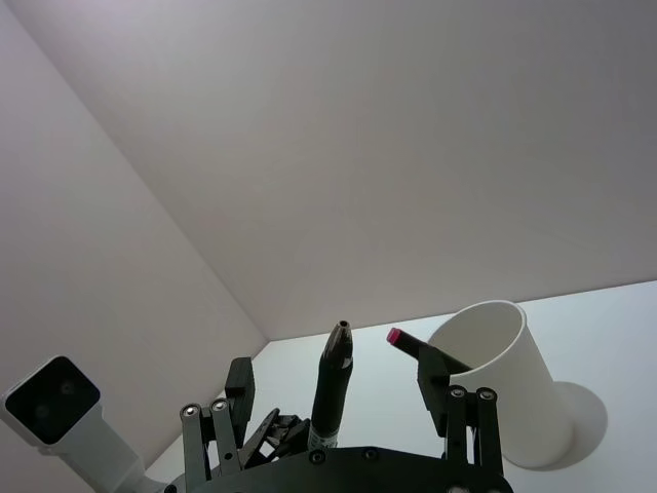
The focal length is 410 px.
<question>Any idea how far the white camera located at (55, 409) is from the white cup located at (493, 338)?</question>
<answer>33.2 centimetres.</answer>
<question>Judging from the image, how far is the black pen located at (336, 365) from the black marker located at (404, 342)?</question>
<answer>19.5 centimetres.</answer>
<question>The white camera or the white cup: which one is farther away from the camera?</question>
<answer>The white cup.</answer>
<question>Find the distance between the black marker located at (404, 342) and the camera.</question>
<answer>31.7 centimetres.</answer>
